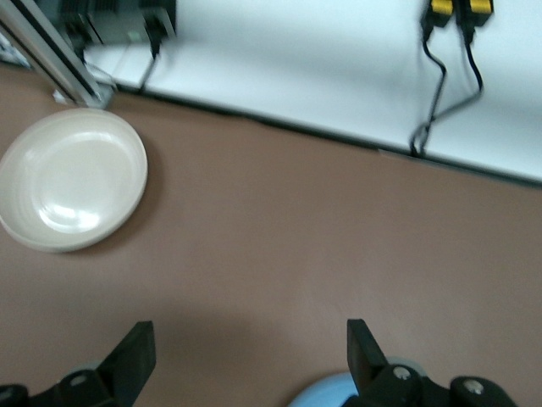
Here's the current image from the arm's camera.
From the lens, the spot at pixel (42, 155) is about eighteen inches away.
The z-distance from the camera to the spot at pixel (20, 67) is twenty inches.
The spot at pixel (383, 383) has a depth from the camera of four inches.
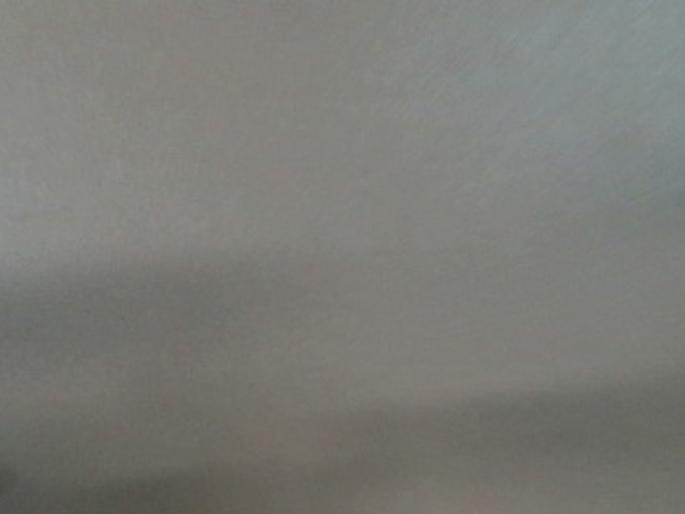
From the lens, the spot at pixel (50, 342) is about eleven inches away.
The z-distance from the camera to the spot at pixel (491, 350) is eleven inches.
The spot at pixel (471, 155) has a depth from the camera of ten inches.
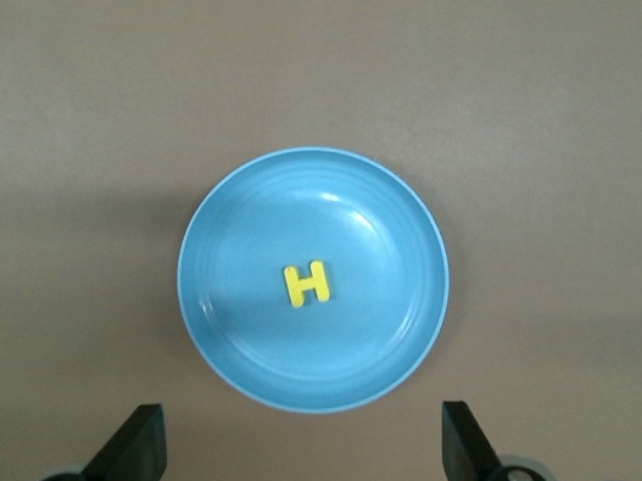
From the lens, the spot at pixel (82, 71) is about fourteen inches away.
The z-distance from the camera to the spot at pixel (396, 26) is thirteen inches.
The spot at pixel (576, 227) has a depth from the camera of fourteen inches.
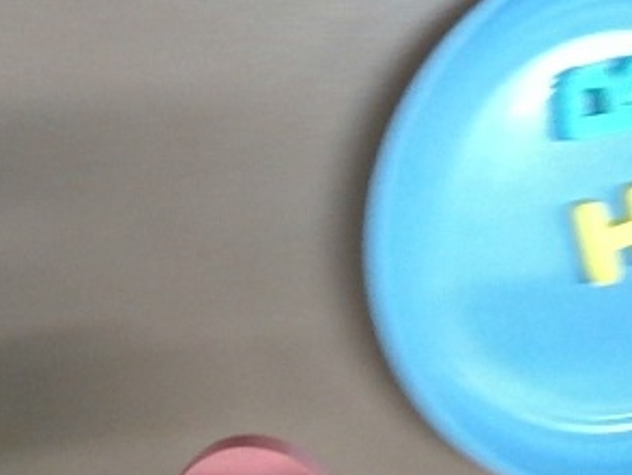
From the lens, the spot at pixel (211, 44) is about eleven inches away.
The z-distance from the camera to the spot at pixel (336, 368) is twelve inches.
The spot at pixel (69, 231) has a depth from the camera of eleven inches.
